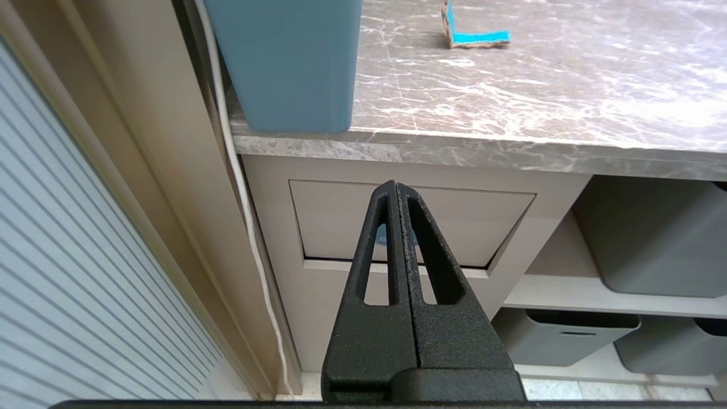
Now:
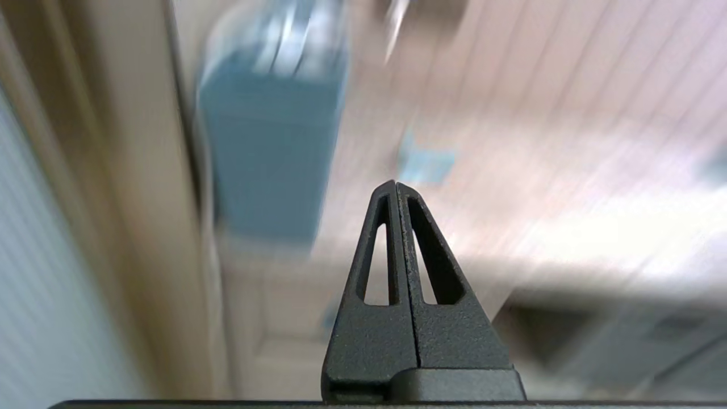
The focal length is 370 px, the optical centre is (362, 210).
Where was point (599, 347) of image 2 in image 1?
[683, 252]
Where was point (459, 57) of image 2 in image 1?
out of view
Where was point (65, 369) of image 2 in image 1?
[100, 277]
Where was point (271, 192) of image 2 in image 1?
[289, 59]
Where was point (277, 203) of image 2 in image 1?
[298, 73]
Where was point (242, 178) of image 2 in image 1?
[251, 39]
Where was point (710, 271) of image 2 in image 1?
out of view
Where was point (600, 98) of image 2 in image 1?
out of view
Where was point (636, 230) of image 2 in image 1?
out of view
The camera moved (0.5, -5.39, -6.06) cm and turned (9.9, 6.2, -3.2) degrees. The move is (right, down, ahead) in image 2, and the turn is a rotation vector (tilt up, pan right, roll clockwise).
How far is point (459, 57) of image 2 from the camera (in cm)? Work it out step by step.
In image 1: out of view, so can't triangulate
Estimated depth ≈ 76.3 cm
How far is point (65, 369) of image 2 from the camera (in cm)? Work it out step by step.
In image 1: (100, 277)
Lens distortion: small
Corrected for the turn = (100, 277) rotated by (-9.9, -6.2, 3.2) degrees = (14, 337)
Parallax in x = 14 - 65 = -51 px
Pixels from centre = 14 - 362 = -348 px
Depth = (focal length × move right - pixels from centre × move ahead) / parallax = (370 × 0.5 - (-348) × (-6.06)) / (-51) = (185 - 2108.88) / (-51) = -1923.88 / (-51) = 37.7 cm
